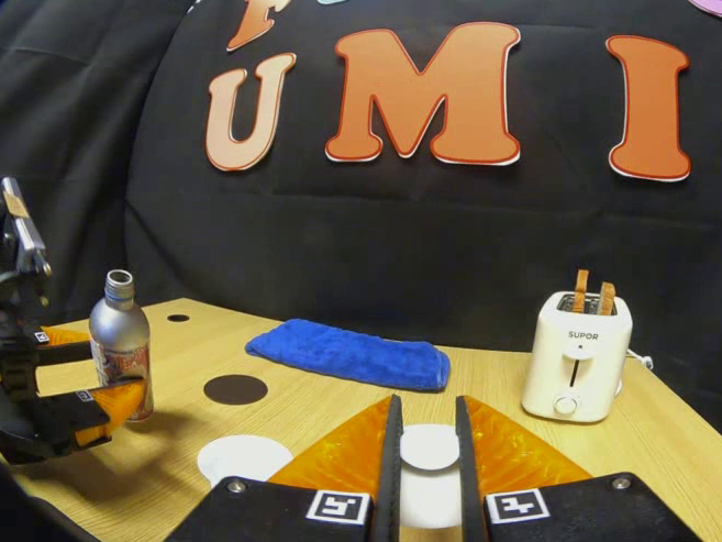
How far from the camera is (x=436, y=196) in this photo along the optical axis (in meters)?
0.583

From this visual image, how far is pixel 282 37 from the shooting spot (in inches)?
27.85

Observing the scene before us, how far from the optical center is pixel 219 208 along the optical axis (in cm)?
82.9

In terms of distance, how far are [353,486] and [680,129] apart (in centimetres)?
64.2

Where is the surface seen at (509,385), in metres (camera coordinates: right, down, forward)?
(0.221, 0.207, 0.487)

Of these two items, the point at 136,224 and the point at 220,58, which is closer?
the point at 220,58

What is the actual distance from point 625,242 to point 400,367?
0.432 m

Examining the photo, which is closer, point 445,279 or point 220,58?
point 445,279

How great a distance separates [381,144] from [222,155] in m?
0.450

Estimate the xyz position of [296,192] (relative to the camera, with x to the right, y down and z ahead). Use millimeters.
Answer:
(-140, -182, 718)

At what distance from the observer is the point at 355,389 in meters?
0.514

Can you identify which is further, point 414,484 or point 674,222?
point 674,222

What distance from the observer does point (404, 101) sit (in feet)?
1.874

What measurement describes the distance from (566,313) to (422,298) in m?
0.316

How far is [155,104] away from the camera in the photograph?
978 mm

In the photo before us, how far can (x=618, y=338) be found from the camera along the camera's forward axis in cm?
30.5

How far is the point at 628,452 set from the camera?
0.253 metres

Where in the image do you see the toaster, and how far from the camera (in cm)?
(575, 374), 33.3 cm
